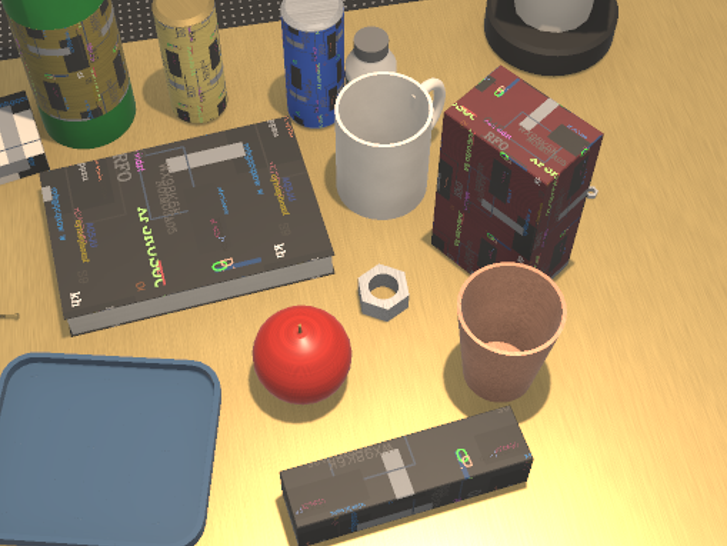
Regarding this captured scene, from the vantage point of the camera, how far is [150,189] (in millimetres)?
1010

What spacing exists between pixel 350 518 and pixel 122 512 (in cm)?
17.4

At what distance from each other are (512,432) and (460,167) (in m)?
0.200

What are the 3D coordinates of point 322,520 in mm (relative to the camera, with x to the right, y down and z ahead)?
(-29, 175, 840)

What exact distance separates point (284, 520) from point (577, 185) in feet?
1.082

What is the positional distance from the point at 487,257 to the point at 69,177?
0.367 m

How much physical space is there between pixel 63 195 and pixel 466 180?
0.350 meters

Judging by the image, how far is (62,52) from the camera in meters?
0.962

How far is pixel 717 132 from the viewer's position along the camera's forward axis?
108.2 centimetres

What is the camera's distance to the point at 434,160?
1064mm

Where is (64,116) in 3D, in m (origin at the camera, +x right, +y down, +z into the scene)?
(-0.264, -0.139, 1.031)

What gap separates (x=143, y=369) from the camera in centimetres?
94.6

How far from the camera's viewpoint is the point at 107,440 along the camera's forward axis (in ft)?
2.994

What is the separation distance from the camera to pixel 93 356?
0.941m

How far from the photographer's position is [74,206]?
1.000 metres

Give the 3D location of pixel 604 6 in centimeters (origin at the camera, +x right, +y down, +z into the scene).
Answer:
(22.4, -24.8, 111.7)

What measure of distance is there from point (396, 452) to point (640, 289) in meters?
0.266

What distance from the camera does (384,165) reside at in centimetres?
96.4
